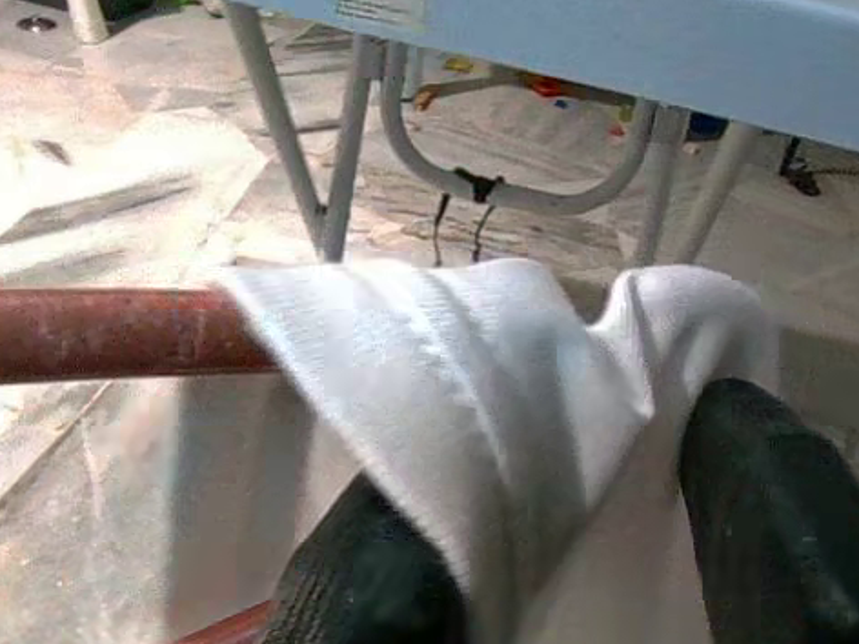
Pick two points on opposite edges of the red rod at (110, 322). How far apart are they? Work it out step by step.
Actual size ≈ 1.1 cm
Endpoints: (110, 290), (110, 377)
Size in the image = 377 - 290 = 87 px
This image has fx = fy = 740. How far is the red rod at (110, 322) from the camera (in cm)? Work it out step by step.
Distance = focal length · actual size / size in the image = 740 · 1.1 / 87 = 9.4 cm
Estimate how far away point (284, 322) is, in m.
0.07
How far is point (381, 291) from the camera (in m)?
0.07
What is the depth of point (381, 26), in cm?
27.5
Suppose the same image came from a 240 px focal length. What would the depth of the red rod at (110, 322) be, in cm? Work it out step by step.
Distance = focal length · actual size / size in the image = 240 · 1.1 / 87 = 3.0 cm
